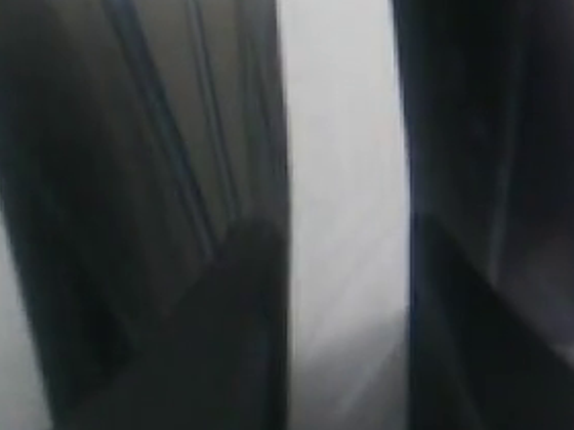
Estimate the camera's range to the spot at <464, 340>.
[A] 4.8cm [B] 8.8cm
[B] 8.8cm
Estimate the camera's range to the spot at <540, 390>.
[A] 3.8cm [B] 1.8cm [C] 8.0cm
[C] 8.0cm
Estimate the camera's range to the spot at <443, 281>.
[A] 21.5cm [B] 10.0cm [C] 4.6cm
[B] 10.0cm
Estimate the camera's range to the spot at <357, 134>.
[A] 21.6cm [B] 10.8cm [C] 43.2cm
[B] 10.8cm
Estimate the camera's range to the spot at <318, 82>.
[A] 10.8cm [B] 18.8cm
[A] 10.8cm
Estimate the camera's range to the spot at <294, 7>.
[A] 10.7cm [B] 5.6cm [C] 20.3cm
[A] 10.7cm
